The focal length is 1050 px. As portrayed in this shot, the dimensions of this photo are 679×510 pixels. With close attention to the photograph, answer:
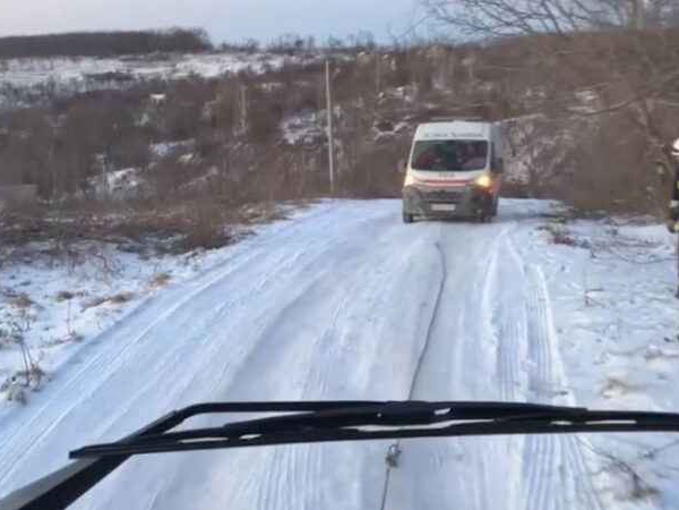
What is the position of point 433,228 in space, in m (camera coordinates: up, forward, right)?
(0.50, 19.89, 1.78)

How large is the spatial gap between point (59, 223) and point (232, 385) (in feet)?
28.9

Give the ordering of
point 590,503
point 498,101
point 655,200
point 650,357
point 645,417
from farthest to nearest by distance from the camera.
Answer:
point 498,101, point 655,200, point 650,357, point 590,503, point 645,417

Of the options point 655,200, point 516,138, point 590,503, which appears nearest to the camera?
point 590,503

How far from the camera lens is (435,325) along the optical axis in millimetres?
10032

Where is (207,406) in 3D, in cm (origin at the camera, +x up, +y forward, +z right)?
(-35, 246, -31)

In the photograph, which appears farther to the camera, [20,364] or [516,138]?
[516,138]

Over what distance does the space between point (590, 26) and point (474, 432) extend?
54.6 feet

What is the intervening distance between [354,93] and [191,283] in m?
61.5

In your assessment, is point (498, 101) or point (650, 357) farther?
point (498, 101)

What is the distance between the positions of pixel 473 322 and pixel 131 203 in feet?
58.1

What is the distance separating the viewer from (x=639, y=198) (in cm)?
2491

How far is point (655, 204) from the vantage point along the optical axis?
905 inches

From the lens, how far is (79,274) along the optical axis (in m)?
13.6

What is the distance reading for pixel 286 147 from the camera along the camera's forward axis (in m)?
65.3

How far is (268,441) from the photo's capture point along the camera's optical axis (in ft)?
6.94

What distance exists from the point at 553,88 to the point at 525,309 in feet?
27.8

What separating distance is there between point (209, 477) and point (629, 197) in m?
21.2

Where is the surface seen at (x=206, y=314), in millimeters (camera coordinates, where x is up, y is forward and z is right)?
(-608, 10795, -1361)

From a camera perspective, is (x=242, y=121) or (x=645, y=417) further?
(x=242, y=121)

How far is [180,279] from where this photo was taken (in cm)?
1323

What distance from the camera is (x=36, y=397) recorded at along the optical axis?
7822 mm

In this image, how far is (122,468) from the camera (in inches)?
235
